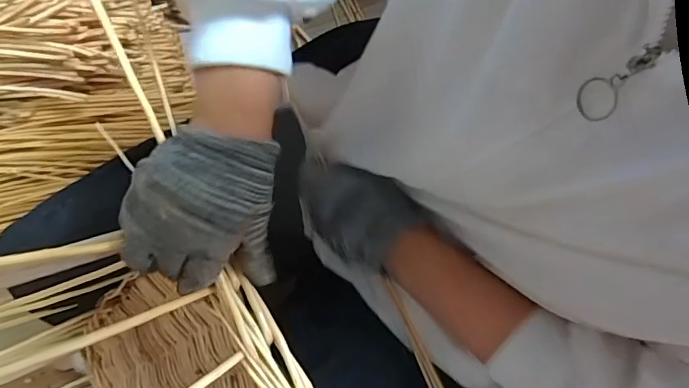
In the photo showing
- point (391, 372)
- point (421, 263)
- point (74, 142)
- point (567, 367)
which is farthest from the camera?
point (74, 142)

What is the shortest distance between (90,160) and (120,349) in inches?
18.00

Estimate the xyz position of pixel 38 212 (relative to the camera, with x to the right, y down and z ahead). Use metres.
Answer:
(-0.261, 0.016, 0.402)

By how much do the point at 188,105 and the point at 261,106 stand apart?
651 mm

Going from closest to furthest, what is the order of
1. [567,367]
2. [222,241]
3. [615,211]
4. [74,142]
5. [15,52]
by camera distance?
[615,211] → [222,241] → [567,367] → [15,52] → [74,142]

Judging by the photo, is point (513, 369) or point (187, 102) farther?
point (187, 102)

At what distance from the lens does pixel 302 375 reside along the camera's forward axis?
346 mm

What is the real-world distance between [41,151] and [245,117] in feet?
2.572

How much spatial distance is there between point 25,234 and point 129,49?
22.58 inches

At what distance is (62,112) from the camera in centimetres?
90.6

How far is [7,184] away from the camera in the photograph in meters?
0.899

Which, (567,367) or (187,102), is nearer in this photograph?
(567,367)

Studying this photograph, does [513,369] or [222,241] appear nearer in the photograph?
[222,241]

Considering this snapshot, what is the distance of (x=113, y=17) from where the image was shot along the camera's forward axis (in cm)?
82.6

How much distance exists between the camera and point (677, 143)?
0.640 ft

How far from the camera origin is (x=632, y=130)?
0.213 meters

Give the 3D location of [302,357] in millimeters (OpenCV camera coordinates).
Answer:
(-37, 143, 414)

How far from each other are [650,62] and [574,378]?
211mm

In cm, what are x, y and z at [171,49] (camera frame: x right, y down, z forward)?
(-34.6, -28.9, 94.2)

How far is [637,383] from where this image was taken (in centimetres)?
28.2

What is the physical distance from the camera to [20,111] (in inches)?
35.22

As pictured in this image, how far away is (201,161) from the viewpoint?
289 millimetres

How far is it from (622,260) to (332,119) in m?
0.254
